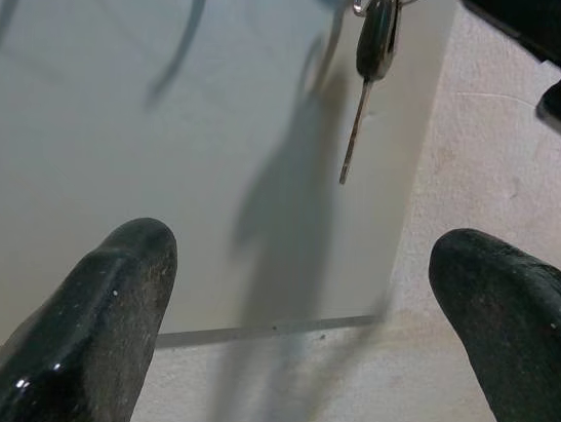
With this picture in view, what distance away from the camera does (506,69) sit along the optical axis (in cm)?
23.9

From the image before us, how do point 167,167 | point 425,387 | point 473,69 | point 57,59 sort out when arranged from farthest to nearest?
1. point 425,387
2. point 473,69
3. point 167,167
4. point 57,59

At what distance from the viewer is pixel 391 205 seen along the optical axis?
0.241 metres

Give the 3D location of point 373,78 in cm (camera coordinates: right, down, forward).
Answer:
(3.9, -5.6, 17.8)

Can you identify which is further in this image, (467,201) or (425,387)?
(425,387)

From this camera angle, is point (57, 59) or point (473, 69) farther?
point (473, 69)

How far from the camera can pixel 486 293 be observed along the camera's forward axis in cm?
8.3

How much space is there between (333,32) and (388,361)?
0.716ft

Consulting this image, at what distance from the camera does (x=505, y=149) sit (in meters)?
0.261

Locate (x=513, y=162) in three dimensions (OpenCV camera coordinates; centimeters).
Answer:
(14.8, -3.1, 26.9)

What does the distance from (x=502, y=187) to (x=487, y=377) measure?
0.222m

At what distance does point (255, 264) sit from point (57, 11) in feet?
0.457

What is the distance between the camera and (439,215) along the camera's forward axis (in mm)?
259

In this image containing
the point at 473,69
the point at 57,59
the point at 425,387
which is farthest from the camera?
the point at 425,387

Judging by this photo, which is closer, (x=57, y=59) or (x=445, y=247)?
(x=445, y=247)

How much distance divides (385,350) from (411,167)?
130 millimetres

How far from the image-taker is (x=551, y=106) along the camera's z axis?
0.137 meters

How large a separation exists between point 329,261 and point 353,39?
117 millimetres

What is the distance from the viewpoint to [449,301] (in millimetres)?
97

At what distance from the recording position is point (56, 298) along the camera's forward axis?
66mm

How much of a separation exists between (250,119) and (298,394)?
181 mm

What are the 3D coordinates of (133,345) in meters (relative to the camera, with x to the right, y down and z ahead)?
(-0.027, 0.024, 0.076)

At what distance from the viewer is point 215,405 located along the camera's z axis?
24.9cm
